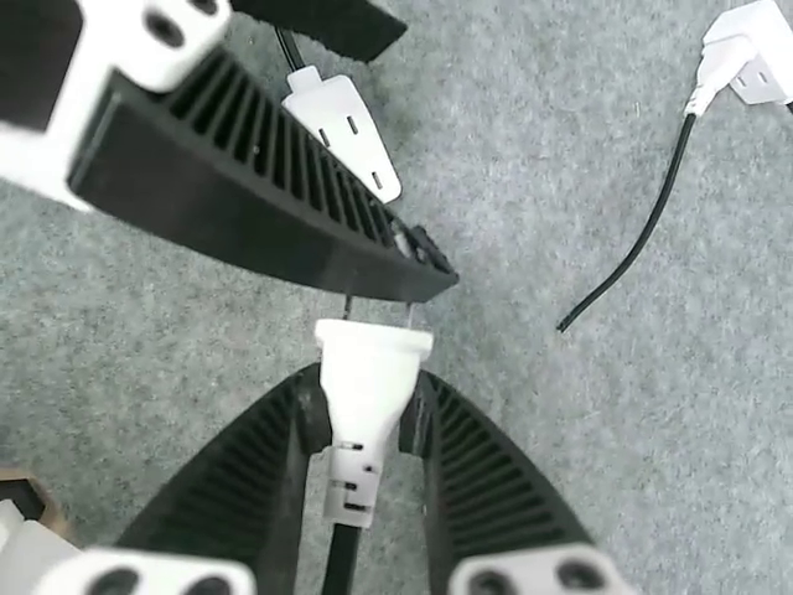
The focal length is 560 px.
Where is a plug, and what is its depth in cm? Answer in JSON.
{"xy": [328, 105], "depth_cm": 20.5}
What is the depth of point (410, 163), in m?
0.239
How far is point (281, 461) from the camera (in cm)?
9.6
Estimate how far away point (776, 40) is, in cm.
27.3
